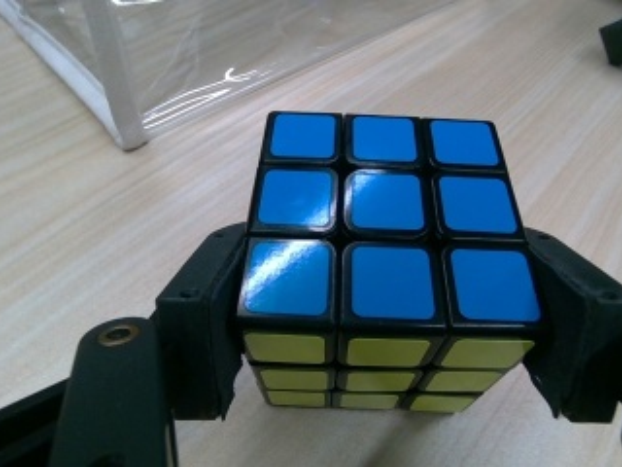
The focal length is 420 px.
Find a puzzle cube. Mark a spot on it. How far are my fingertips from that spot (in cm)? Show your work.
Where the fingertips would meet: pixel (378, 257), depth ≈ 11.2 cm
Puzzle cube: pixel (389, 316), depth ≈ 6.7 cm
Ahead = object depth − fingertip depth = 6.7 − 11.2 = -4.5 cm
Right of the fingertips ≈ -0.2 cm
Down from the fingertips ≈ 0.7 cm
Total distance = √(ahead² + right² + down²) = √((-4.5)² + (-0.2)² + 0.7²) = 4.6 cm
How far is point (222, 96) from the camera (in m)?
0.190
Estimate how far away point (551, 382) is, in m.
0.071
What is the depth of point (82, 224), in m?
0.145
